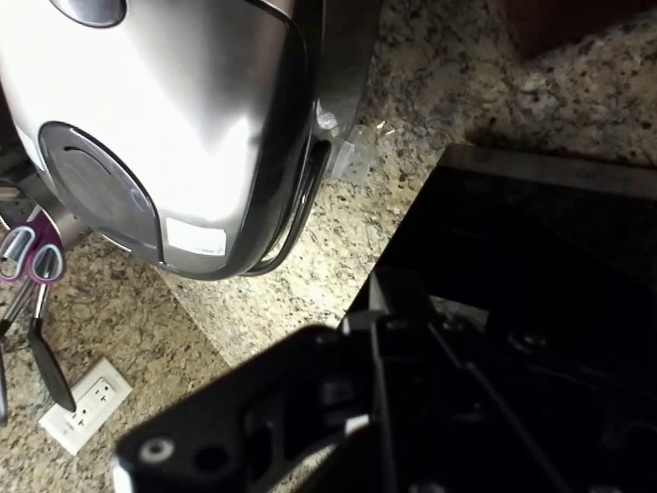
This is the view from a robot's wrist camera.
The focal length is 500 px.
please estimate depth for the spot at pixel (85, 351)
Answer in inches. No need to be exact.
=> 27 inches
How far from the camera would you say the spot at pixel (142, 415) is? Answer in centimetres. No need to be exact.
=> 73 centimetres
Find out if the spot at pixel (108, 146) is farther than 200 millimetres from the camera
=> yes
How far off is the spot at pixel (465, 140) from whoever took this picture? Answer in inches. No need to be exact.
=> 17 inches
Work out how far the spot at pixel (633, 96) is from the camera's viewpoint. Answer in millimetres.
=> 361 millimetres
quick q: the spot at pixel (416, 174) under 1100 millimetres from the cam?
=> yes
